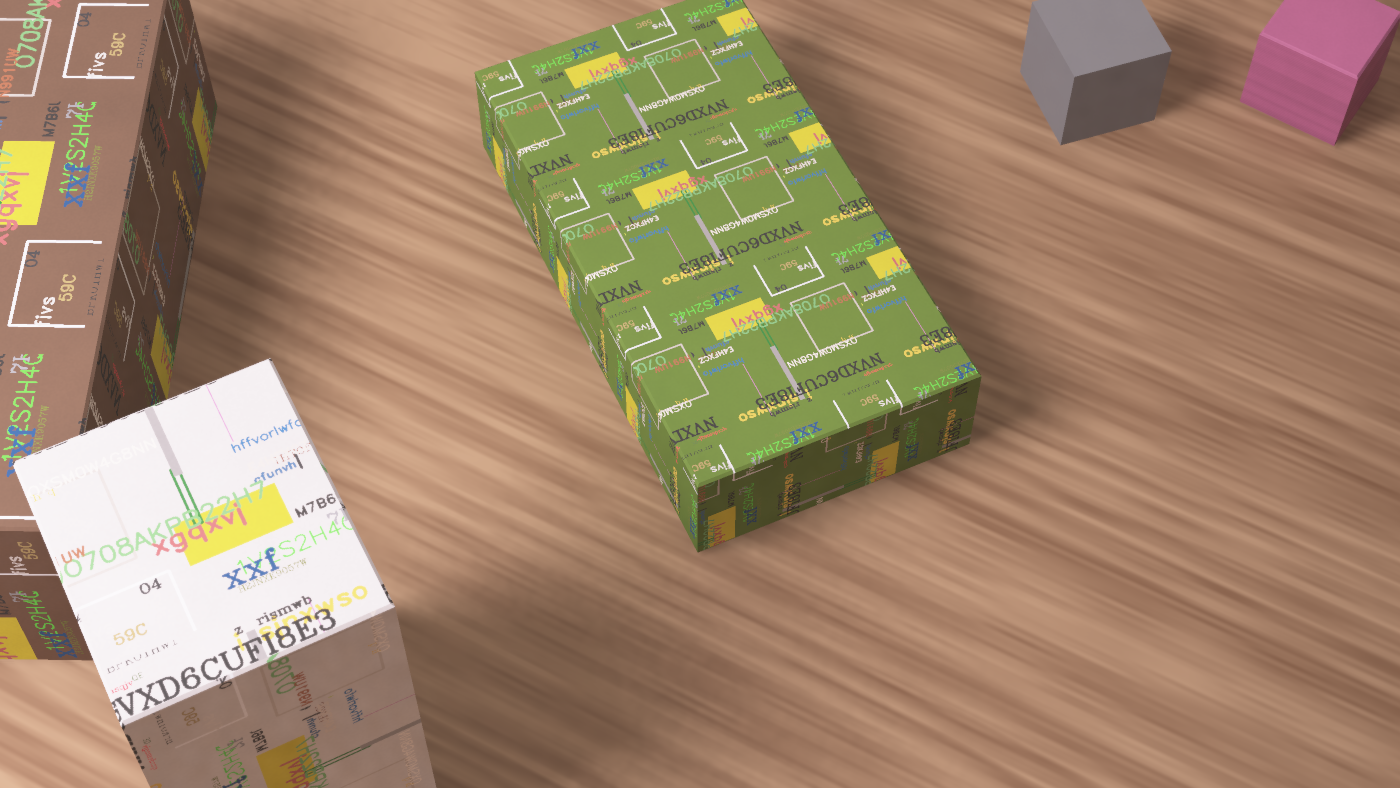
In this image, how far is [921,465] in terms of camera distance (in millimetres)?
694

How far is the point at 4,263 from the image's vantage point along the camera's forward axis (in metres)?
0.643

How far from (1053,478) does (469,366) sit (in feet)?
0.592

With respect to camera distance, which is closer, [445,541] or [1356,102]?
[445,541]

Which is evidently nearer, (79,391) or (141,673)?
(141,673)

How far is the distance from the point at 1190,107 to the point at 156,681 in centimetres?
41.7

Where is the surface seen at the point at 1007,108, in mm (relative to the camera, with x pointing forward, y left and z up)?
(771, -102, 95)

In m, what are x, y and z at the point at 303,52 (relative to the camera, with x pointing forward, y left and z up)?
(0.784, 0.134, 0.115)

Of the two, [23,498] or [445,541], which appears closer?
[23,498]

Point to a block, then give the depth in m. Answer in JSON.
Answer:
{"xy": [1094, 65], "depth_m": 0.736}

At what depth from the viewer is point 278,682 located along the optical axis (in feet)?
1.701

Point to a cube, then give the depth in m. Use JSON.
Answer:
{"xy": [1319, 62], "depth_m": 0.738}

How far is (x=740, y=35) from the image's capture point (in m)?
0.738

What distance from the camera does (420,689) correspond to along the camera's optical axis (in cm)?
65.3

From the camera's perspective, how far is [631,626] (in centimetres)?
66.4

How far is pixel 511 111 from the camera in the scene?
2.363 feet

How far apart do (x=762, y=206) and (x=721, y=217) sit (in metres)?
0.013

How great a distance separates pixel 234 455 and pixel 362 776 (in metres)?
0.091

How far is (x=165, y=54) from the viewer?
697 millimetres
